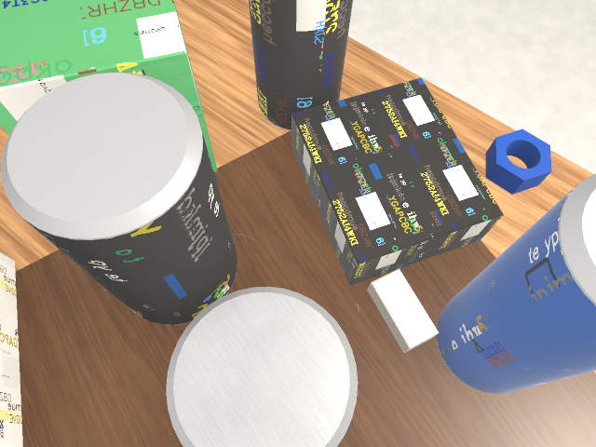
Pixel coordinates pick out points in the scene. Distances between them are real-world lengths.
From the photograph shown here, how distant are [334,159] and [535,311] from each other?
0.438 ft

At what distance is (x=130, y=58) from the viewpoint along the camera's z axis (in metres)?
0.201

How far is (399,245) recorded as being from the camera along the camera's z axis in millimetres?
235

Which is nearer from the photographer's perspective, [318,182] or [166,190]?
[166,190]

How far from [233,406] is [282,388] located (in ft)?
0.073

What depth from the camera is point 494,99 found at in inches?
59.62

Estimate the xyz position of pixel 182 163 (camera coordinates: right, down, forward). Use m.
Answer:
(-0.037, -0.019, 0.152)

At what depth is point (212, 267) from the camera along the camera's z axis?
21.2 centimetres

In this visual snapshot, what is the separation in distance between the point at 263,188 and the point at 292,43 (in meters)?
0.088

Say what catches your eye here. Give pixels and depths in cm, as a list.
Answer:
- box (390, 179): 25.1 cm

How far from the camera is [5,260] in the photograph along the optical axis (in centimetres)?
25.4

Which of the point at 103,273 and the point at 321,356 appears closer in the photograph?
the point at 103,273

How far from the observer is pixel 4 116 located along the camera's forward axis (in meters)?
0.207

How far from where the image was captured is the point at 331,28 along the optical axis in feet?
0.762

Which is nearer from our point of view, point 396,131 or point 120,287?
point 120,287

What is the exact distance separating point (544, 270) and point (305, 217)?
15.5cm

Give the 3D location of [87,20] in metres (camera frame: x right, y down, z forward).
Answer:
(-0.093, -0.090, 0.210)

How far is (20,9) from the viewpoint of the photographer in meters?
0.212
